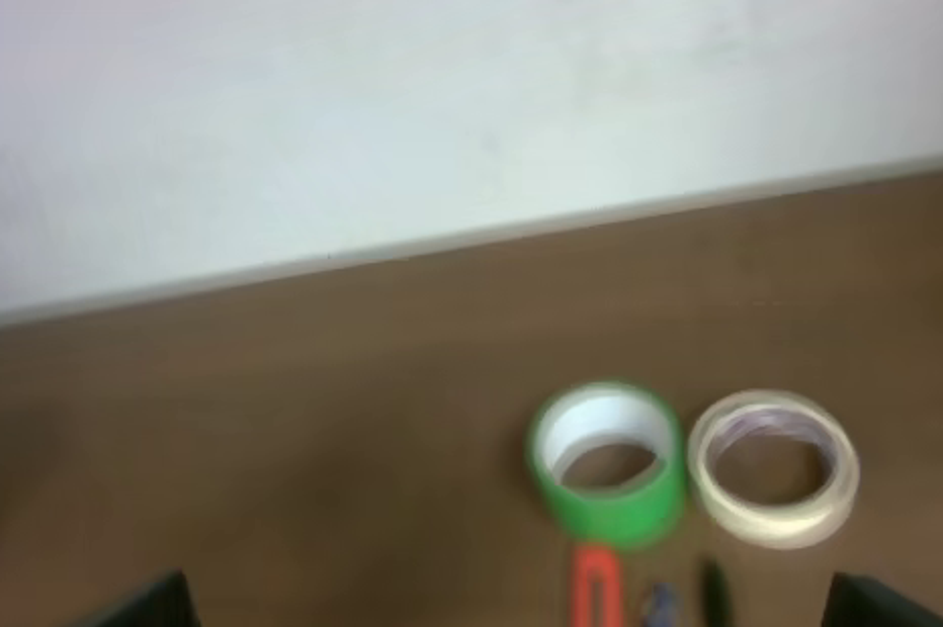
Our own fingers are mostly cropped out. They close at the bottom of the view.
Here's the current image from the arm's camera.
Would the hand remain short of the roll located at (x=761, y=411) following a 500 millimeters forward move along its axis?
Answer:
No
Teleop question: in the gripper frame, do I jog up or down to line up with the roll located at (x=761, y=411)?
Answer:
Down
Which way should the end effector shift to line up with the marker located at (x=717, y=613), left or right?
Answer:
Right
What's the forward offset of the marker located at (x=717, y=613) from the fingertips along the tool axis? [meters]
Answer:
0.193 meters
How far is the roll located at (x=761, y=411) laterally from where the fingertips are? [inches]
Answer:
Right 6.2 inches
